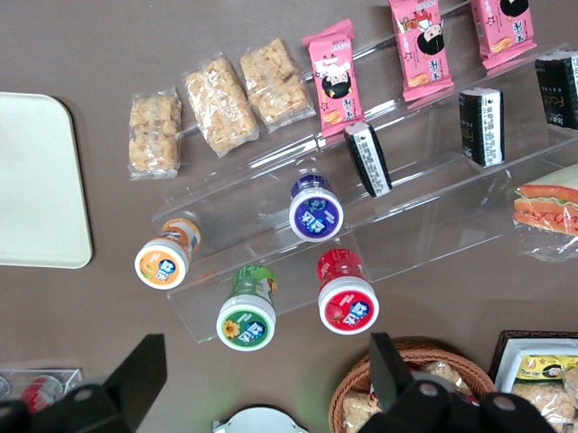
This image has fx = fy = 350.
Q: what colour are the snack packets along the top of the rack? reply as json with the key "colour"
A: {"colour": "pink"}
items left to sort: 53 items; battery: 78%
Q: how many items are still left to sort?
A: 53 items
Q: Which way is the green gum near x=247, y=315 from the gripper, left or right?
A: left
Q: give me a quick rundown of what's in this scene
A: a clear stepped rack sits on a grey-brown surface with small tubs, dark boxes and pink snack packets on and around it. there are also wrapped snack blocks, a pale tray on the left, a wrapped sandwich on the right and a wicker basket near the bottom. dark gripper fingers poke in from the bottom edge.
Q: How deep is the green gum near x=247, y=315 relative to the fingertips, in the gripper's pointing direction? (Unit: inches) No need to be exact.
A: approx. 6in
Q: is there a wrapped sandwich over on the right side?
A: yes, there's a wrapped sandwich at the right edge.
